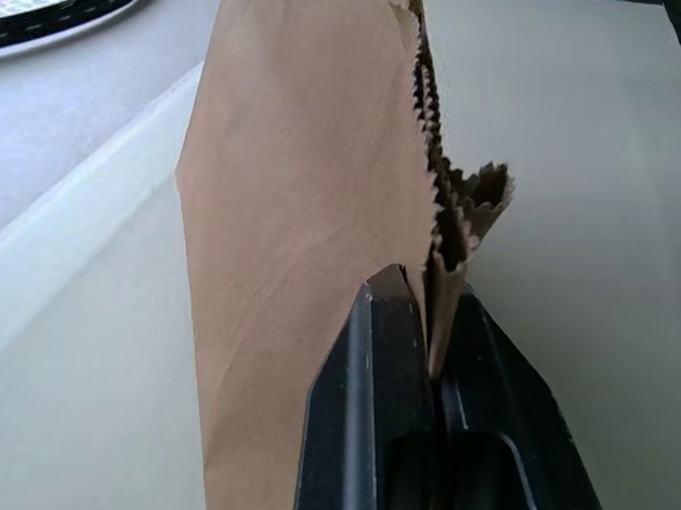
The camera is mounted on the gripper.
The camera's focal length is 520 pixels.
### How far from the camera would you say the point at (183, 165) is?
25.5 centimetres

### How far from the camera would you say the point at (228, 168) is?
18.0 centimetres

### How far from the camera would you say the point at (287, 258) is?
12.9 centimetres

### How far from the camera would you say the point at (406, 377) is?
6.3 centimetres

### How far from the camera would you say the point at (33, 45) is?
39.0 centimetres

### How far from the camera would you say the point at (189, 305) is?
21.1 centimetres

